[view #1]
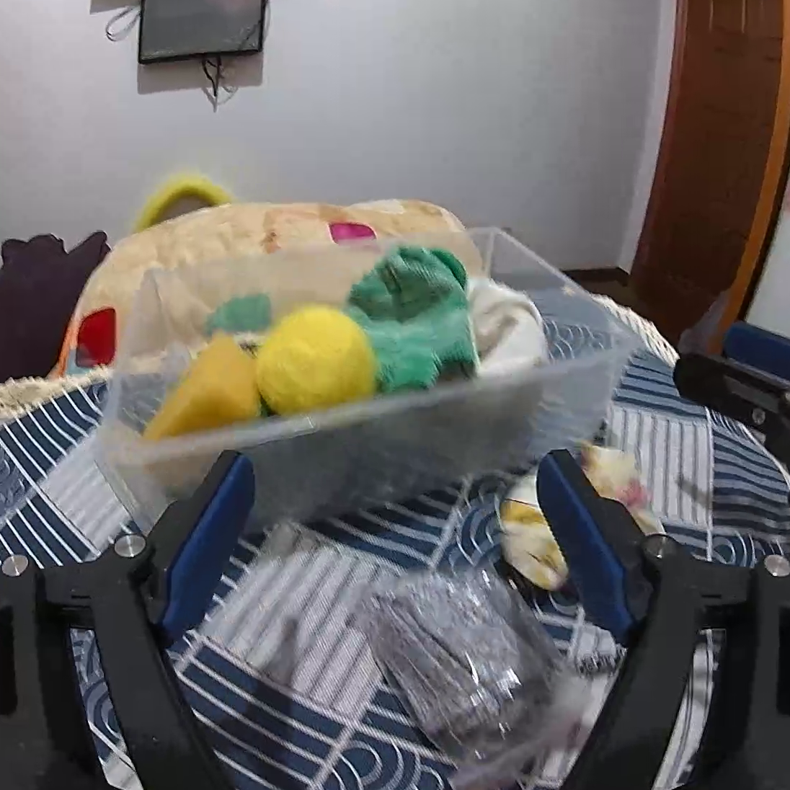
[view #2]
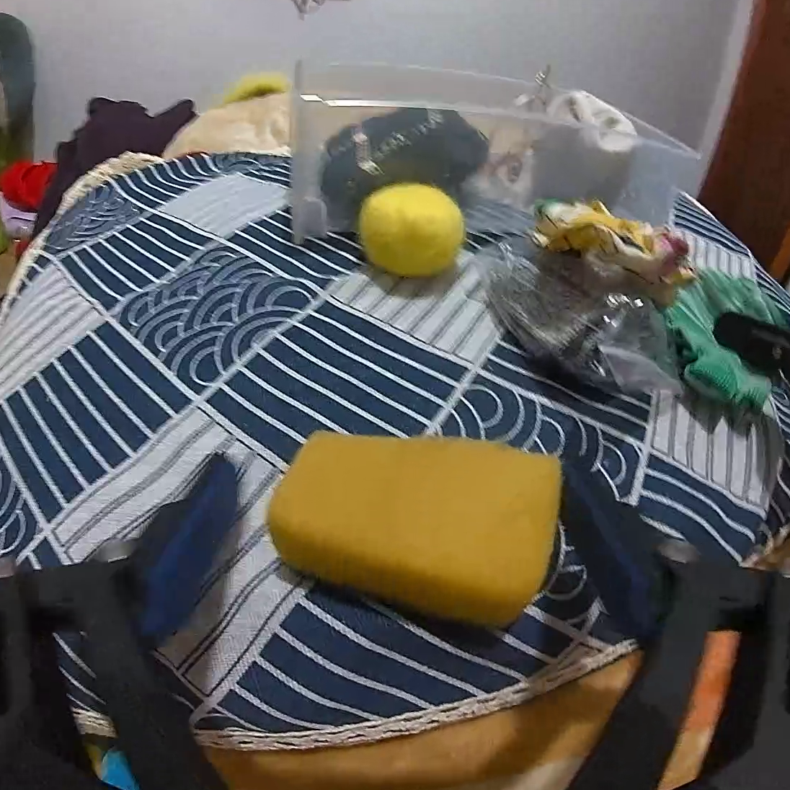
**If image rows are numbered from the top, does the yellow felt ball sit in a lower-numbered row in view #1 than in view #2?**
no

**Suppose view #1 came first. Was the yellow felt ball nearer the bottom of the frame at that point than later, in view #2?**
yes

